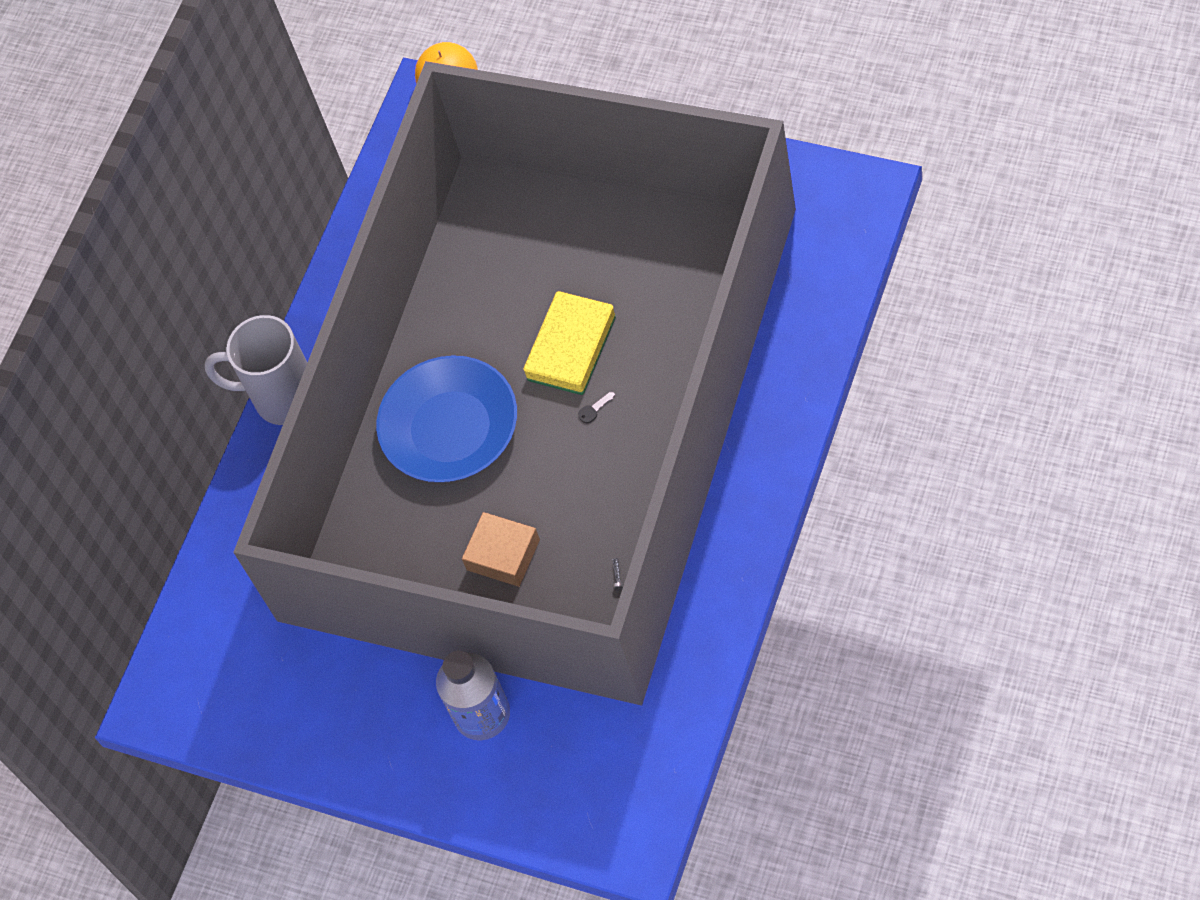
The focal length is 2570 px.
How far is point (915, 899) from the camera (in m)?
3.202
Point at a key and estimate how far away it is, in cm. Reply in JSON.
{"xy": [593, 409], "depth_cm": 273.5}
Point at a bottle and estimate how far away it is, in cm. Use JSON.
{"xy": [472, 695], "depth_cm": 250.3}
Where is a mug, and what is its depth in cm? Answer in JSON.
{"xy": [263, 365], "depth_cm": 279.9}
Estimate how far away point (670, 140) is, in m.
2.750
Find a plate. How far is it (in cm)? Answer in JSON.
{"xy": [446, 418], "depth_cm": 275.5}
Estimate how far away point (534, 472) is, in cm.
271.4
